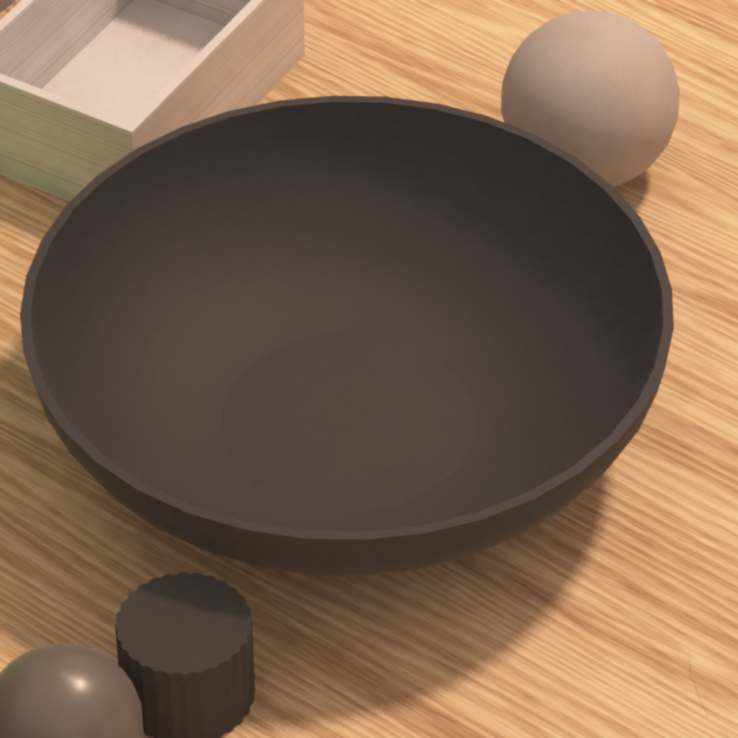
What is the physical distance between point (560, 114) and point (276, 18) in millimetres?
113

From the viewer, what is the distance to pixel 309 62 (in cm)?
112.5

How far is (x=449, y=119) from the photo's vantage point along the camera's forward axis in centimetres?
102.6

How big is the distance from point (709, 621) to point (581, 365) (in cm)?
9.4

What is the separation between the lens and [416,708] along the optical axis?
920 mm

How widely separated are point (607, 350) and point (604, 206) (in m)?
0.04

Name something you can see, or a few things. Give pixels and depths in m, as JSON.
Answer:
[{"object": "cap", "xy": [187, 654], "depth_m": 0.896}, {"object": "bowl", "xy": [347, 332], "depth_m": 1.023}]

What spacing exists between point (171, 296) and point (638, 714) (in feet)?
0.67

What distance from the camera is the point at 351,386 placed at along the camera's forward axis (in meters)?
1.01

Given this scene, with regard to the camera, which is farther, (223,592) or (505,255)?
(505,255)

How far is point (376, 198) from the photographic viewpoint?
3.407 feet

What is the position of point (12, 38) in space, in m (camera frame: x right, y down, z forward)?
(-0.115, -0.107, 1.081)

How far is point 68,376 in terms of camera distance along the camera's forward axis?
97.6 cm

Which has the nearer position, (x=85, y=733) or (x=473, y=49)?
(x=85, y=733)

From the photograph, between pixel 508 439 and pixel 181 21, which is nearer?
pixel 508 439

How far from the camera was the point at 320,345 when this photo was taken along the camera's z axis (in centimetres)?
101.9

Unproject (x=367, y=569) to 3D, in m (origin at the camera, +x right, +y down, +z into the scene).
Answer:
(-0.001, 0.054, 0.911)

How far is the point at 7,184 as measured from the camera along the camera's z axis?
108.0 centimetres
